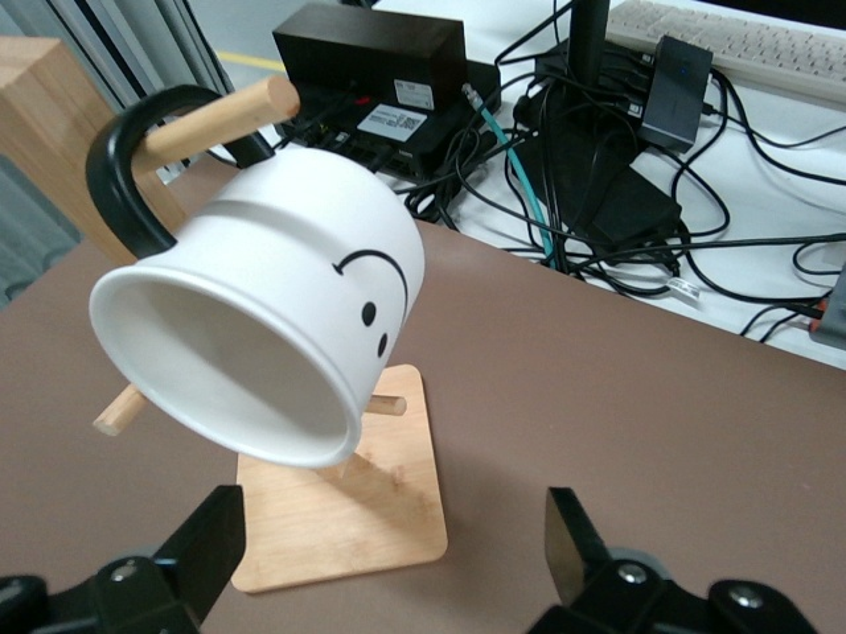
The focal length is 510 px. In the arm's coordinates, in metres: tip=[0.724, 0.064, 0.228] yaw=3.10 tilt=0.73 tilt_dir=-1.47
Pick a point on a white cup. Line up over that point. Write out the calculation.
White cup: pixel (254, 337)
Where the gripper would land: (457, 610)
Offset right in the image ≈ -0.055 m
Offset up in the image ≈ 0.066 m
Image right, in the arm's axes = (cos(yaw), sin(yaw)) = (cos(3.10), sin(3.10)) = (-0.999, 0.042)
Image up, in the arm's axes = (-sin(yaw), cos(yaw)) = (-0.042, -0.999)
Move = offset right × image right + offset up × image up = -0.055 × (-0.999, 0.042) + 0.066 × (-0.042, -0.999) = (0.052, -0.068) m
New position = tip + move = (0.724, 0.064) + (0.052, -0.068) = (0.776, -0.004) m
Distance to move = √(0.052² + (-0.068)²) = 0.086 m
Already lined up (within 0.02 m)? 0.086 ≥ 0.02, so no
